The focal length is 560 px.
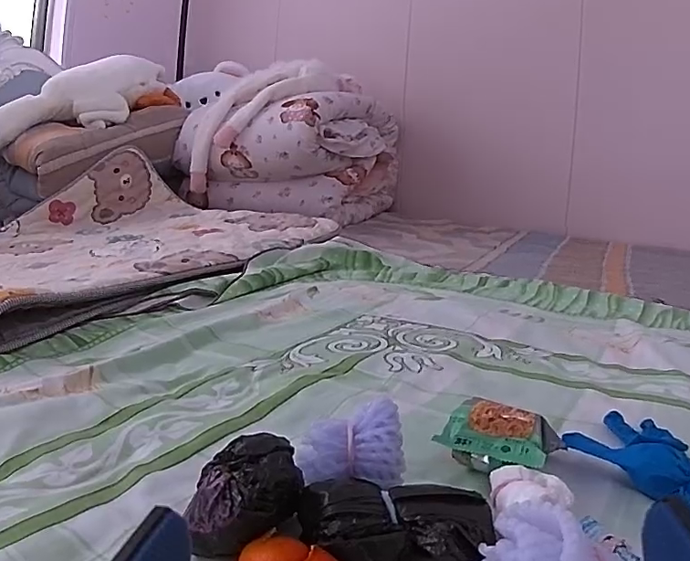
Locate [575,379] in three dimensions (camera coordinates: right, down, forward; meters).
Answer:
(0.239, 0.100, 0.542)

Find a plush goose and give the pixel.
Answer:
[67,105]

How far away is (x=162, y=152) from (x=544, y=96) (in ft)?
3.941

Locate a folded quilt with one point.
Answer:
(77, 279)

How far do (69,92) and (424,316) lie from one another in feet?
4.732

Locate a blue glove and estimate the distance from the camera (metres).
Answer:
[665,466], 0.318 metres

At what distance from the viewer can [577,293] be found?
883 mm

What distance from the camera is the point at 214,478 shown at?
0.907 ft

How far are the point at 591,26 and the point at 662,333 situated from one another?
1.229 m

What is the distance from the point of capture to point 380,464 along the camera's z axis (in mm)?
332

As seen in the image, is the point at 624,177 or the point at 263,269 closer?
the point at 263,269

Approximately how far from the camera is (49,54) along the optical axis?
6.448 feet

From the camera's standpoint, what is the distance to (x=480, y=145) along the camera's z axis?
178.1cm

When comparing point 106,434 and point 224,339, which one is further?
point 224,339

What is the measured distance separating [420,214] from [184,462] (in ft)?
5.404

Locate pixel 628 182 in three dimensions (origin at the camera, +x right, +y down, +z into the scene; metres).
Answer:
(0.847, -0.320, 1.535)

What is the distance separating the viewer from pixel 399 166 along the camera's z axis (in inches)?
77.04

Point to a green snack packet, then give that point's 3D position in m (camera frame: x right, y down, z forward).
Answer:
(496, 434), at (0.104, 0.106, 0.367)

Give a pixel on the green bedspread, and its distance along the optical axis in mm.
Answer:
(49, 461), 364 mm

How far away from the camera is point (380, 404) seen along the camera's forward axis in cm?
35.8

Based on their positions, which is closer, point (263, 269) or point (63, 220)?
point (263, 269)

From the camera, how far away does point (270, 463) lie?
0.283 m
